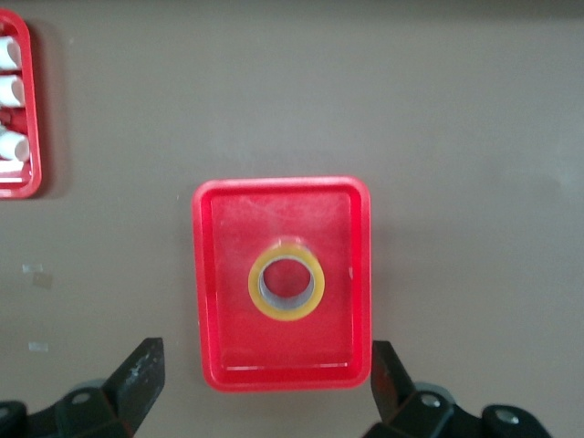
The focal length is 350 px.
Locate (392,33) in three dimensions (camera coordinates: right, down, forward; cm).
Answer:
(14.9, -28.3, 53.0)

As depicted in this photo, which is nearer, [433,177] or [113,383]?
[113,383]

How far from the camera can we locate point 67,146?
0.544m

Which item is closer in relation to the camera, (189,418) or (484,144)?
(484,144)

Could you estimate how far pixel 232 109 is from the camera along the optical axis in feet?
1.770

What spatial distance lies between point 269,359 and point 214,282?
157 mm

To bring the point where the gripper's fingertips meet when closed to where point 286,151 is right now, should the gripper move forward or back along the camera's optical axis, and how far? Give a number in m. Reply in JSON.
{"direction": "forward", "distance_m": 0.383}

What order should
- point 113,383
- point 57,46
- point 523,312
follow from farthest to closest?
point 523,312 > point 57,46 > point 113,383

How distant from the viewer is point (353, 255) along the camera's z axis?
562 millimetres

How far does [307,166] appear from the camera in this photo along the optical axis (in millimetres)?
549

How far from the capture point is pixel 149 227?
557mm

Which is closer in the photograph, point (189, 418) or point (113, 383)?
point (113, 383)

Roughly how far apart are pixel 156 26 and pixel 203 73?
99mm

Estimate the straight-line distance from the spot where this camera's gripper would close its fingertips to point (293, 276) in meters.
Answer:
0.404

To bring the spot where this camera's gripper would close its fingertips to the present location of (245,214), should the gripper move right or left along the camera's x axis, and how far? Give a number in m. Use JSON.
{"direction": "left", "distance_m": 0.067}

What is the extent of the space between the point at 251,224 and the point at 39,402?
467mm

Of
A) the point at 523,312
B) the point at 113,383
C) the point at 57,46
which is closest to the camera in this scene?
the point at 113,383

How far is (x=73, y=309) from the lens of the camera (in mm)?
570

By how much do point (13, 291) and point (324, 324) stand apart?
19.95 inches

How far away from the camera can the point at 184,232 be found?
558mm

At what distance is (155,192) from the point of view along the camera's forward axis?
55.2 centimetres

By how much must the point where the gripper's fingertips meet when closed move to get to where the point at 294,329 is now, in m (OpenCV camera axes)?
(0.011, 0.119, 0.411)

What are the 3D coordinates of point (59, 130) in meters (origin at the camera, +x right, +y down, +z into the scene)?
(-0.363, -0.139, 0.541)

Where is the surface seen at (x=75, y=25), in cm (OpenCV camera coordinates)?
(-32.9, -29.4, 52.6)

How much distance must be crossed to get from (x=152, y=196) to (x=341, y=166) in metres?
0.299

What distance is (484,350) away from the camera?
1.906 feet

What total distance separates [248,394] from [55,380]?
0.322m
